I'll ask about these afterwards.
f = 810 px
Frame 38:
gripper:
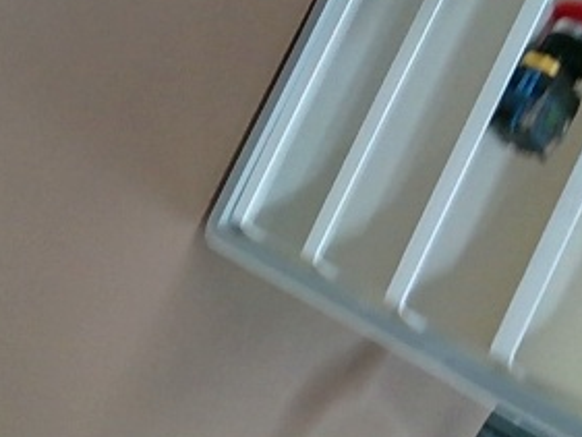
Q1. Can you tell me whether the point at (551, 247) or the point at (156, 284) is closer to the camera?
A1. The point at (551, 247)

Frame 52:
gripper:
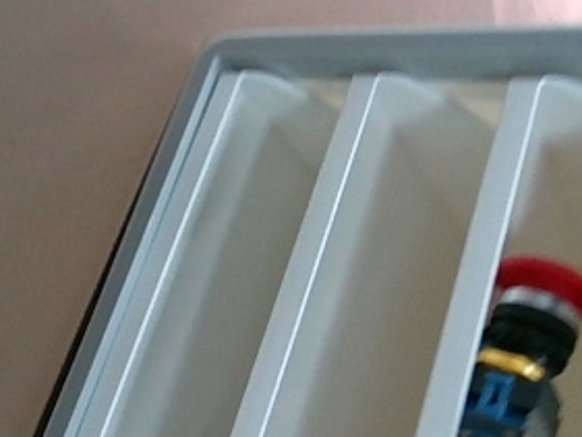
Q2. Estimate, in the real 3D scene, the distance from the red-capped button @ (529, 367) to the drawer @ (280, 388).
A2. 8.7 cm

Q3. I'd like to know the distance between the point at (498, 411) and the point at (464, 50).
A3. 13.3 cm

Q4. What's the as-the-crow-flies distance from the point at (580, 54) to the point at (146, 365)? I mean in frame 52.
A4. 20.2 cm

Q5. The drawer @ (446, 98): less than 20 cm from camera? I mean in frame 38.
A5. No

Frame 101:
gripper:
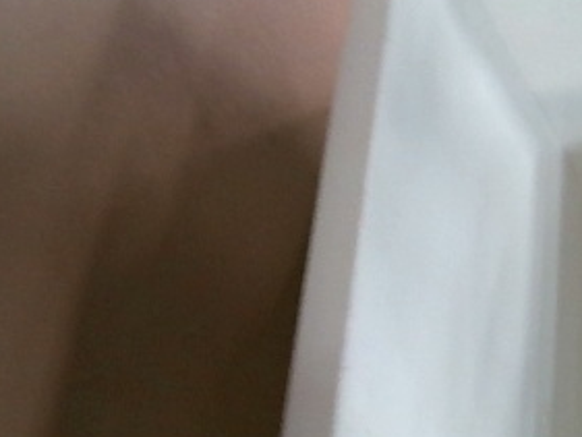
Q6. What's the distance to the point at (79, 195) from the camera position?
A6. 22.0 cm

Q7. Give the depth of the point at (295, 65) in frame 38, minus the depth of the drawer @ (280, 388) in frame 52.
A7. 21.7 cm

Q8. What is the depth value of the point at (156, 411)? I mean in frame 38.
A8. 55.0 cm

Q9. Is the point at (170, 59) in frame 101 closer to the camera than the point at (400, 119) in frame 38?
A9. Yes

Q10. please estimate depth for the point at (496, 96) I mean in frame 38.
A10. 40.8 cm

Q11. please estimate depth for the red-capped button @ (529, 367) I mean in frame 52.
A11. 25.2 cm

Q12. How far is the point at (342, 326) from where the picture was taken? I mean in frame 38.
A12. 65.8 cm

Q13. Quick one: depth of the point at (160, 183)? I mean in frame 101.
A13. 25.1 cm

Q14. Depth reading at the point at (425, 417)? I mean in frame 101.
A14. 23.9 cm

